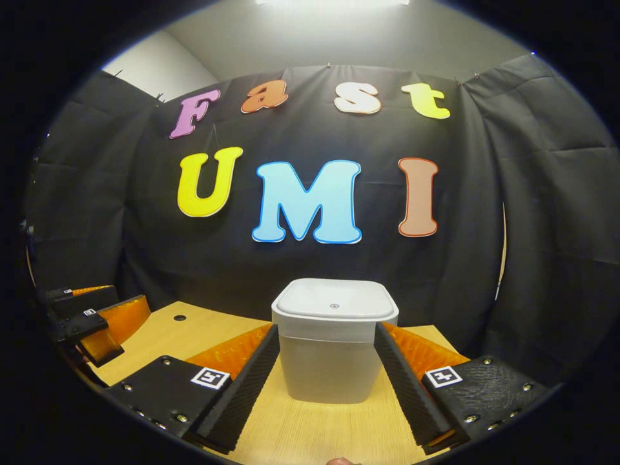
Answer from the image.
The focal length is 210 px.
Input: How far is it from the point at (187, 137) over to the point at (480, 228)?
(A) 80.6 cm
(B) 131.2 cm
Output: B
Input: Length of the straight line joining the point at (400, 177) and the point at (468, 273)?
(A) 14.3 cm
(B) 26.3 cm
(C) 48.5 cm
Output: C
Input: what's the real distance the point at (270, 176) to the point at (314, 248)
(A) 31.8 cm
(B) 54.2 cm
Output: A
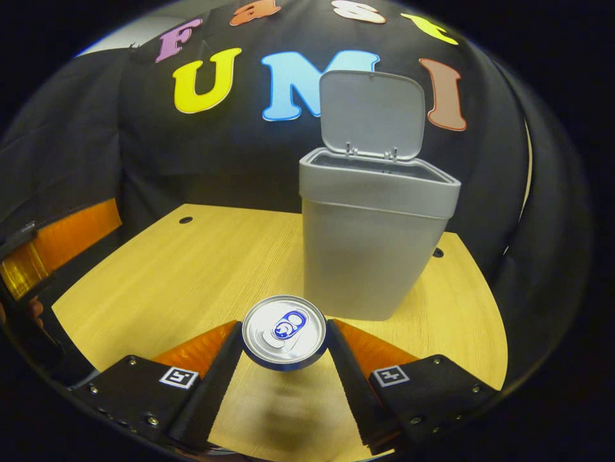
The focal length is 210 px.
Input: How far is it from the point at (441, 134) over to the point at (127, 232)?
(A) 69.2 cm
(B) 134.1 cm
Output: B
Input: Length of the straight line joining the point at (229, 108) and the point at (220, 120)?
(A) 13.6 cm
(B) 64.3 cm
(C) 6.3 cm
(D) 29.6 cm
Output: C
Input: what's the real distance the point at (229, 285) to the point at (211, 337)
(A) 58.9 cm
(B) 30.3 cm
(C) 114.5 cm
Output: B
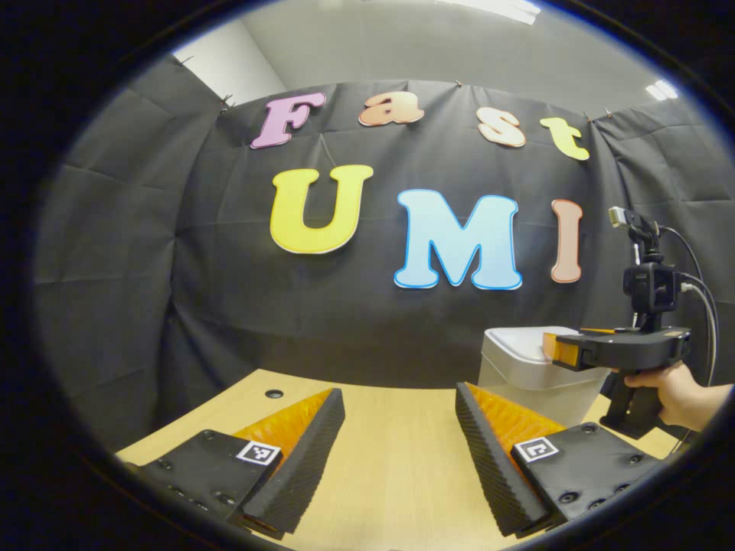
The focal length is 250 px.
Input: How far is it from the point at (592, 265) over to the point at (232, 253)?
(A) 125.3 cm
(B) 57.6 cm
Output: A
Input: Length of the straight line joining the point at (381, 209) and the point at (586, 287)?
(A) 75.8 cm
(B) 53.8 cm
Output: A
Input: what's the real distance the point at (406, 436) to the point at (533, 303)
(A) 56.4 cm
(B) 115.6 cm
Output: A
